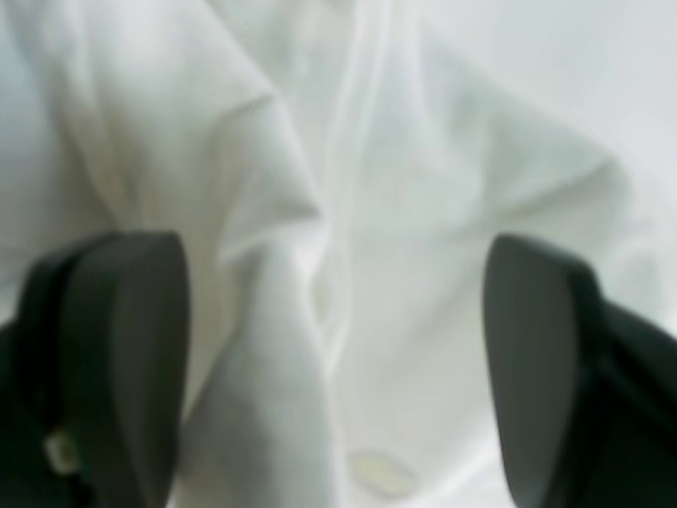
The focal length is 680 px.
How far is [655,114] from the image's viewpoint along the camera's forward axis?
22.9 centimetres

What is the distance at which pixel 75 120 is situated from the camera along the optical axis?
5.52 inches

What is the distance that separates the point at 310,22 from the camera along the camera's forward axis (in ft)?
0.49

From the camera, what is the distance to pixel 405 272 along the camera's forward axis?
0.538 ft

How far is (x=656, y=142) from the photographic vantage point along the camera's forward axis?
23.0 centimetres

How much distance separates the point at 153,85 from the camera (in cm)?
14.1

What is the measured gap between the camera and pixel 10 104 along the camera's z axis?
140 millimetres

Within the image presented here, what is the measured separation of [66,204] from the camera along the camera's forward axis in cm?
14.6

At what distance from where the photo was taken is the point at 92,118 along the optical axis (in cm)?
14.0
